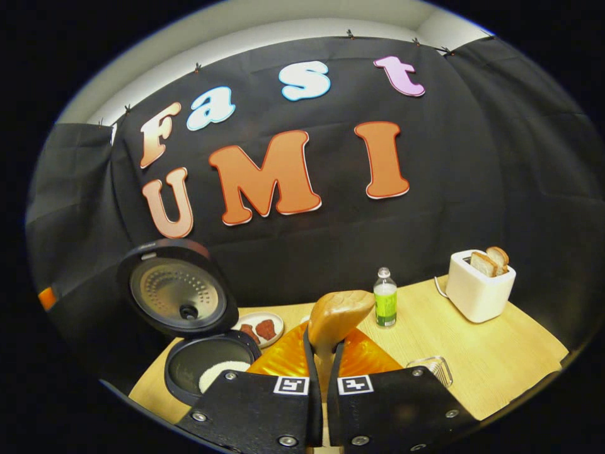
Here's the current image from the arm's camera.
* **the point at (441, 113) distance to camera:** 0.513 m
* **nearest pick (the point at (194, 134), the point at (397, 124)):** The point at (397, 124)
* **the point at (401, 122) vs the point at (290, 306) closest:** The point at (401, 122)
